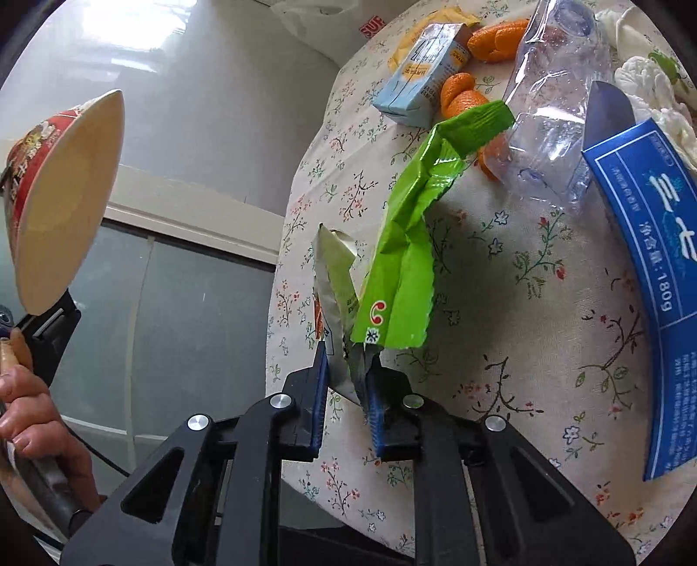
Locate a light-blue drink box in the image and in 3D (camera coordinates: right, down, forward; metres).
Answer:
[423,74], at (0.062, -0.176, 0.168)

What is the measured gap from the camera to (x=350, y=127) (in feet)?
0.990

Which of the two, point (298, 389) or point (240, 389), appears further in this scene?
point (240, 389)

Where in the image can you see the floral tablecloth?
(501, 348)

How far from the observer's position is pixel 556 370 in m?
0.095

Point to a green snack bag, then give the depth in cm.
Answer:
(414, 244), 8.6 cm

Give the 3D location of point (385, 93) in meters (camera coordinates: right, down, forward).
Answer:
(0.033, -0.170, 0.194)

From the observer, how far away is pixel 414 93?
17.1cm

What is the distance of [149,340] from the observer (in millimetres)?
259

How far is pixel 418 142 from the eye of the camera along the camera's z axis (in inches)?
7.97

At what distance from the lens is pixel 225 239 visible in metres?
0.338

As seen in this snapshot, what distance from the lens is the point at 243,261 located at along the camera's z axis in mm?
363

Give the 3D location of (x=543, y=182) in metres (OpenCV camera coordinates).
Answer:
(0.086, -0.045, 0.089)

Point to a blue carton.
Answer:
[649,270]

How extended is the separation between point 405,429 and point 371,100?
1.154ft

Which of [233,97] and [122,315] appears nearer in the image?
[122,315]

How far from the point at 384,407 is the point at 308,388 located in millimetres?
27

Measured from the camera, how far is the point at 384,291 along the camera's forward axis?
8.4cm

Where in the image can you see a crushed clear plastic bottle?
(553, 109)

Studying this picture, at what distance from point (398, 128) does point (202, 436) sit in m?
0.269

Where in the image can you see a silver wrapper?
[338,279]

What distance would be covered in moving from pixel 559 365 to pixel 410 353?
0.095 metres

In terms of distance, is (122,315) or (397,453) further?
(122,315)
